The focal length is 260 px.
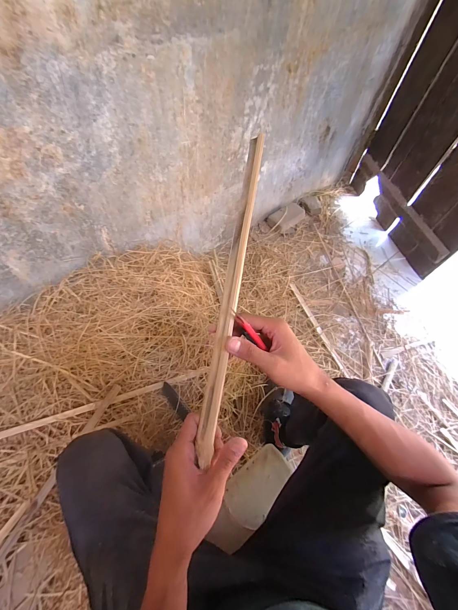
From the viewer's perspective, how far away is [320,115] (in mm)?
1110

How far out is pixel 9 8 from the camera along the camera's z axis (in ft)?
1.412

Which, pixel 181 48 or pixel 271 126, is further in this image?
pixel 271 126

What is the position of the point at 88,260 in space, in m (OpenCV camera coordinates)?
(-0.474, -0.151, 0.863)

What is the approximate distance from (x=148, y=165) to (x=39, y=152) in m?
0.277

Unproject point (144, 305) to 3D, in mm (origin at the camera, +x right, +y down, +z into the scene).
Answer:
(-288, 1, 872)

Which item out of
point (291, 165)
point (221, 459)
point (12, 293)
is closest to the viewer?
point (221, 459)

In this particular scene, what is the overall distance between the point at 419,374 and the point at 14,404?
1.422m

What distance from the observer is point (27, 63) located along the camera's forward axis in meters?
0.484

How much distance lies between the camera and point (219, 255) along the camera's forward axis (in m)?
1.215

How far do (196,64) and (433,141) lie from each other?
1091 millimetres

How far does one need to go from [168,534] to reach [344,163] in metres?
1.824

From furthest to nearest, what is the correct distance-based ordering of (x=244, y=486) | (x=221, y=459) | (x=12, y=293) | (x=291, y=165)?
(x=291, y=165), (x=12, y=293), (x=244, y=486), (x=221, y=459)

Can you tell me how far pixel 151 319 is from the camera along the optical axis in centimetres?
88.6

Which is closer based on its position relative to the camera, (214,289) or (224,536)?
(224,536)

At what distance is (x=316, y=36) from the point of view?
32.20 inches

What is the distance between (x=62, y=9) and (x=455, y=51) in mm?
1348

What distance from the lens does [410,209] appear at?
4.190 ft

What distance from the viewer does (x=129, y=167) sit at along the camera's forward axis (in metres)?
0.745

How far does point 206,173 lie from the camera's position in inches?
36.42

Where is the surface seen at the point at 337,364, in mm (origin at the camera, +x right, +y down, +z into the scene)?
(428, 234, 1010)

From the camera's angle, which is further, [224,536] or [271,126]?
[271,126]

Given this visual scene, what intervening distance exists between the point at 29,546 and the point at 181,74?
1.270 meters
